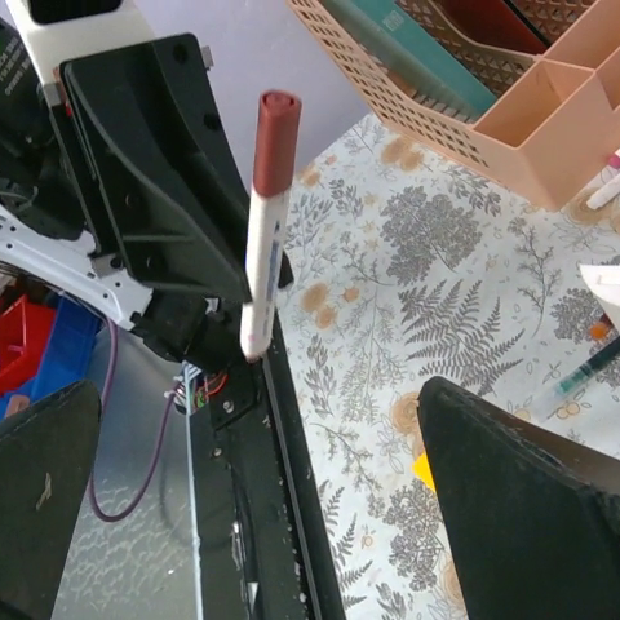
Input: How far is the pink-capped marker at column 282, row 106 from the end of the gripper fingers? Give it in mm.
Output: ~75 mm
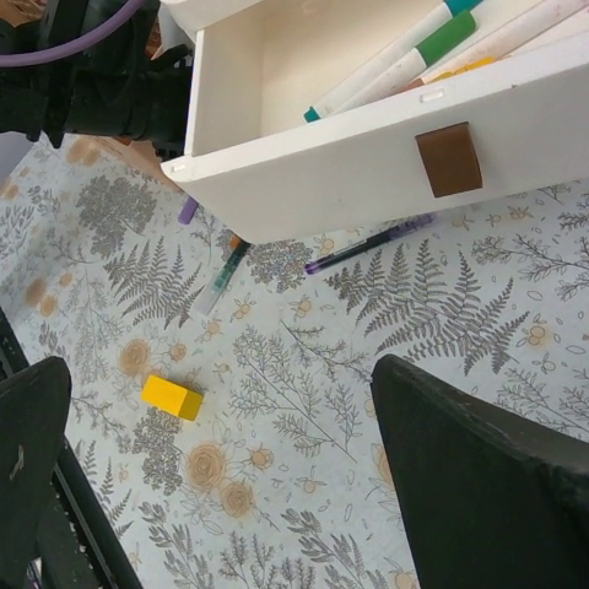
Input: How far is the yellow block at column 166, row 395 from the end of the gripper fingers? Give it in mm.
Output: ~338 mm
